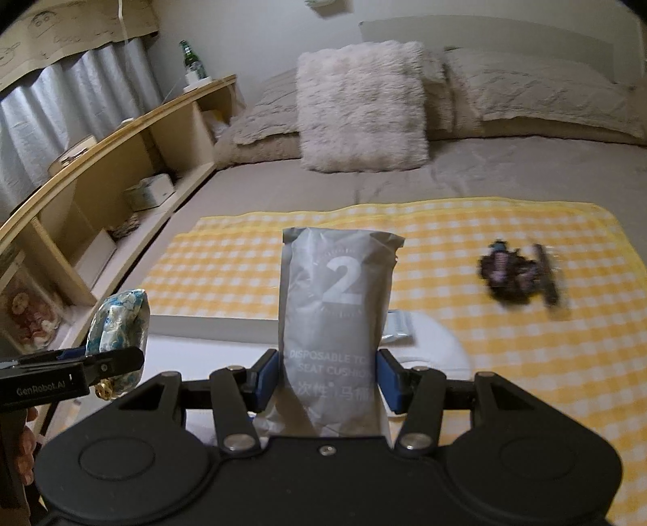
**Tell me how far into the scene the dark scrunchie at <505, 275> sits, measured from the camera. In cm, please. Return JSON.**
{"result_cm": 34}

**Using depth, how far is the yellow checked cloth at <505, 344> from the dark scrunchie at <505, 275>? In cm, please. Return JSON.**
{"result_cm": 9}

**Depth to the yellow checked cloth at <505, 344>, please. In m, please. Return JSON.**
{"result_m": 0.32}

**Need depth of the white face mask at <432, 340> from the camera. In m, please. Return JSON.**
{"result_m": 0.35}

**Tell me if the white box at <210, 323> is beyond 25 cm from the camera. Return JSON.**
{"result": true}

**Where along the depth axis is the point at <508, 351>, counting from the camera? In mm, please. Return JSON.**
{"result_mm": 310}

